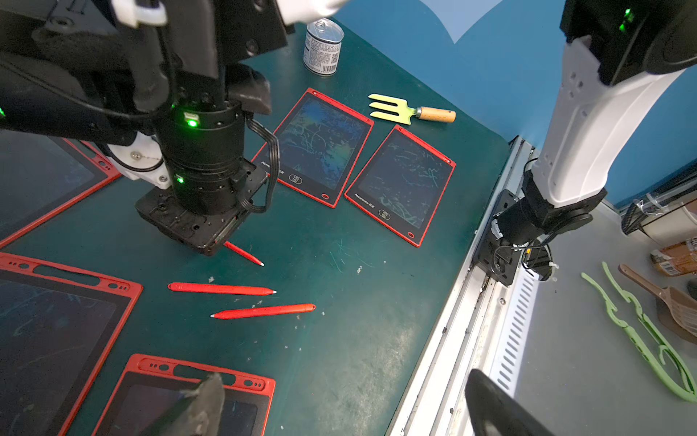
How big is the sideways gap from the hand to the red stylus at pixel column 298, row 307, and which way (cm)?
Roughly 5.4 centimeters left for the red stylus at pixel column 298, row 307.
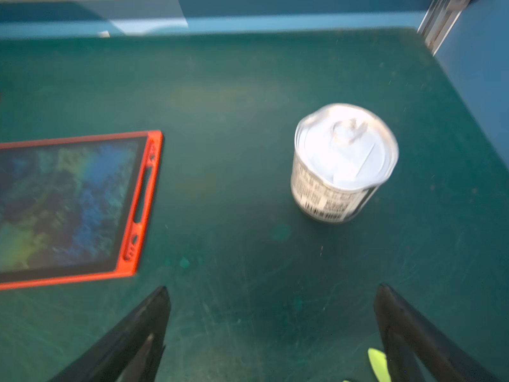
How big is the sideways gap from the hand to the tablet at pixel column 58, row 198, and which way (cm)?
Roughly 20.9 centimeters left for the tablet at pixel column 58, row 198.
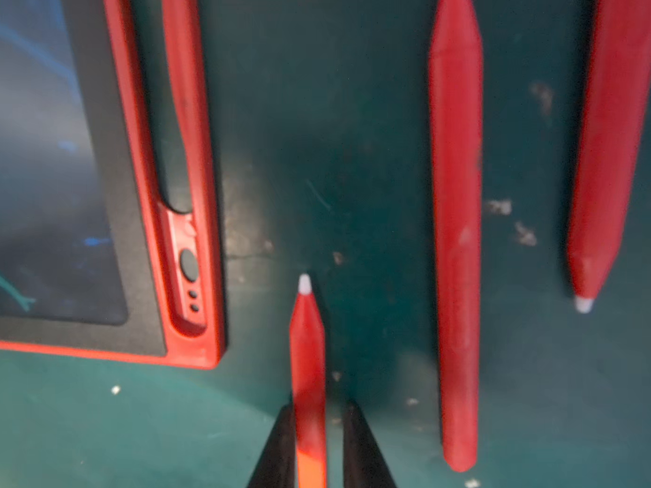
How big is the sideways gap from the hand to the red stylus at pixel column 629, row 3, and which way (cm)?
Roughly 5.2 centimeters right for the red stylus at pixel column 629, row 3.
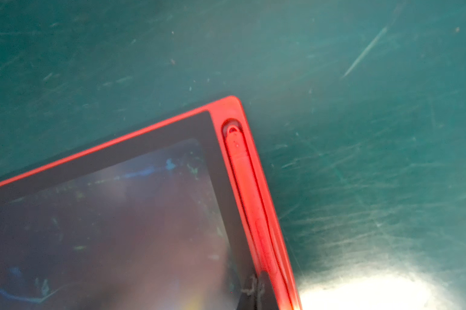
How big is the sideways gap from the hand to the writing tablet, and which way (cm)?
Roughly 6.4 centimeters left for the writing tablet.
